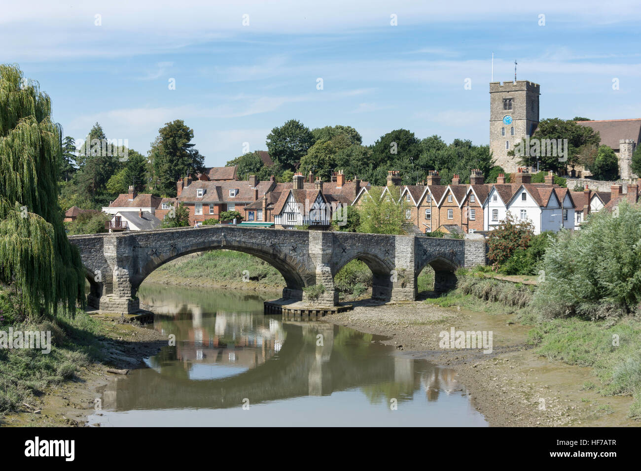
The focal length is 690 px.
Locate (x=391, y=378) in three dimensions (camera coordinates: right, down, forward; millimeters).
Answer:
(2840, 5748, 27734)

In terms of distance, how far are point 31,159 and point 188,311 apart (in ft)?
73.1

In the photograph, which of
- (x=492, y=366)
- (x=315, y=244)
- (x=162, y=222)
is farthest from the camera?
(x=162, y=222)

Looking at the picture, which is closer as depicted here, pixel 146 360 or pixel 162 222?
pixel 146 360

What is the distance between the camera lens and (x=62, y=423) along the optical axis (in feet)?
63.7

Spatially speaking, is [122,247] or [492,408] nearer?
[492,408]

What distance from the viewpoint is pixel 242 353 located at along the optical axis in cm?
3231

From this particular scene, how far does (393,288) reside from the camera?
45031 mm

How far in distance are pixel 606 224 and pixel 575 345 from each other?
6389 mm

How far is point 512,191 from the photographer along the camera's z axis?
198 feet

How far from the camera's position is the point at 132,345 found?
31047 millimetres

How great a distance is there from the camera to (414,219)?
2549 inches

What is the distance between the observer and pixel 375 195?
54188mm

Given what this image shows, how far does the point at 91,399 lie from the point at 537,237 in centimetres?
3191

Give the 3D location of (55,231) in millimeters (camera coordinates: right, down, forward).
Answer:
(-9407, -131, 24531)

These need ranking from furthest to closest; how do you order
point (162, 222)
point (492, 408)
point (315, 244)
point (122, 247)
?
1. point (162, 222)
2. point (315, 244)
3. point (122, 247)
4. point (492, 408)

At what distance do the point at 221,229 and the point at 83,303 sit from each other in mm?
13563

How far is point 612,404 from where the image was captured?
20.3 metres

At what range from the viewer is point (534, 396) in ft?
74.9

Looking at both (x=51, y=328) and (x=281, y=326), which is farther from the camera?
(x=281, y=326)

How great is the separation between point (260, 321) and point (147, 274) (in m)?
7.60

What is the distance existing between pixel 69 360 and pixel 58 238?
14.4 feet

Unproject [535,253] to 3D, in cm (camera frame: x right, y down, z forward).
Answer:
(1386, 116, 4459)
